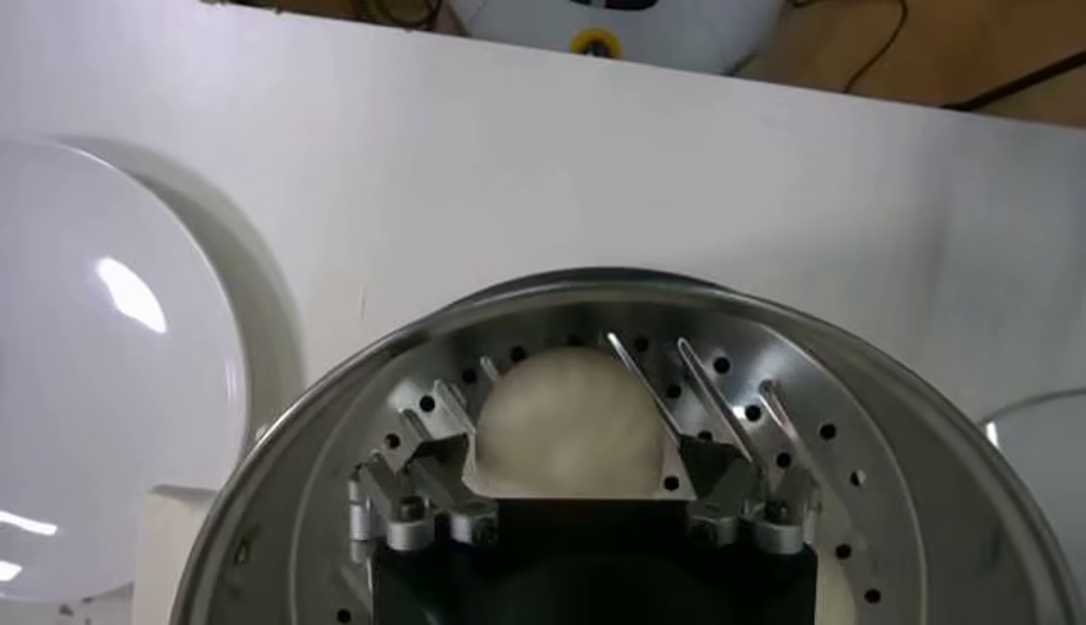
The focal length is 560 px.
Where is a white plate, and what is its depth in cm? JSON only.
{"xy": [123, 357], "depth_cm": 39.2}
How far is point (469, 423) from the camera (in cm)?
24.1
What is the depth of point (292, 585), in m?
0.241
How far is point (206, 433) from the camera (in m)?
0.384
